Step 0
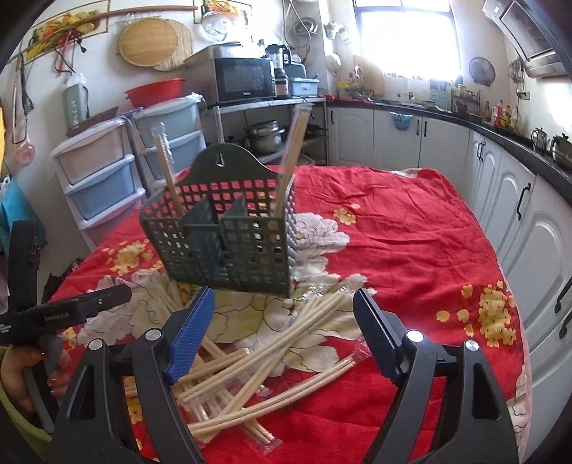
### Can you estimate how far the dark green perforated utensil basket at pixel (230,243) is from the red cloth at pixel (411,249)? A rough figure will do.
24 cm

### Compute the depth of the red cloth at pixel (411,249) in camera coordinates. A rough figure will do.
27 cm

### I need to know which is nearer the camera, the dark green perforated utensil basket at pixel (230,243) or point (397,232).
the dark green perforated utensil basket at pixel (230,243)

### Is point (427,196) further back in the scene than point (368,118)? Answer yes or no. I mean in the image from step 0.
no

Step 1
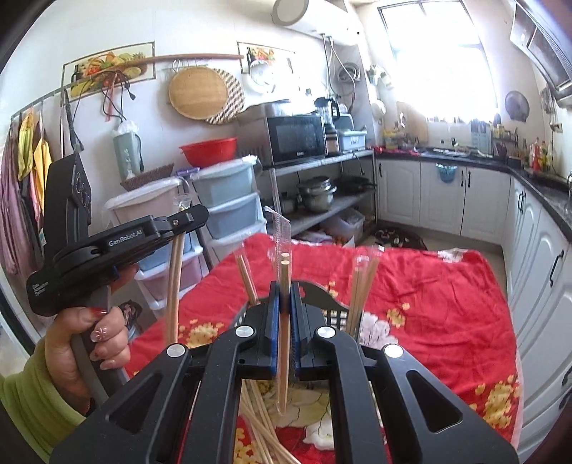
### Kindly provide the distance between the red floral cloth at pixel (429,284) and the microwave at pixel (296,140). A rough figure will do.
100 cm

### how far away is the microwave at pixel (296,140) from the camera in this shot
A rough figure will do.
113 cm

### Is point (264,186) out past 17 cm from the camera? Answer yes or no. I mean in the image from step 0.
yes

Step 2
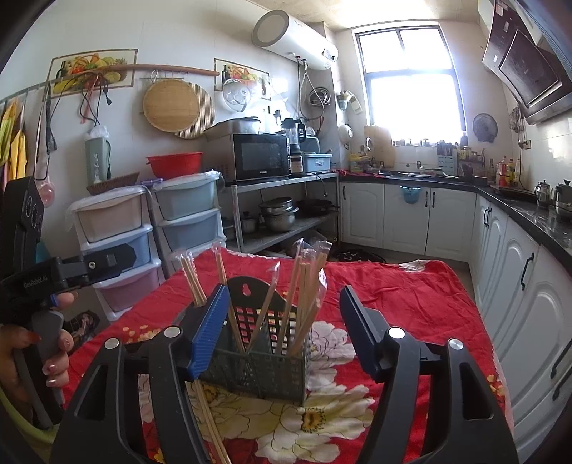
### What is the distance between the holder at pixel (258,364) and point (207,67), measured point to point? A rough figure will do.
168 cm

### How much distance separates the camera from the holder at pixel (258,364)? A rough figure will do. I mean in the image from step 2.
22 cm

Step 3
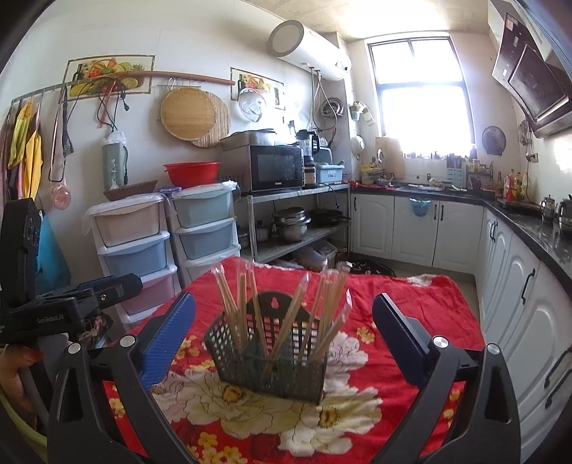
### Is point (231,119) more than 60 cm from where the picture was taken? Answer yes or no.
yes

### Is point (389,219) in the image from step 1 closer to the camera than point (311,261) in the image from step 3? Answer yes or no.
no

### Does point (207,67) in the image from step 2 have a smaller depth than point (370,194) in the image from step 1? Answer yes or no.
yes

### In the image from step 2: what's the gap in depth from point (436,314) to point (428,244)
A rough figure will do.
123 cm

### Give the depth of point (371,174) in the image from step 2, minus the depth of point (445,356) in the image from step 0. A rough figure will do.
176 cm

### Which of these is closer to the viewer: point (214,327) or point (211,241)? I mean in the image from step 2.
point (214,327)

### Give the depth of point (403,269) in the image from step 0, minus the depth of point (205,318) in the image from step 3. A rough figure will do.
-23 cm

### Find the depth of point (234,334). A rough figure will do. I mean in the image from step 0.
20 cm

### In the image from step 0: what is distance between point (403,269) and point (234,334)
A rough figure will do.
21 cm

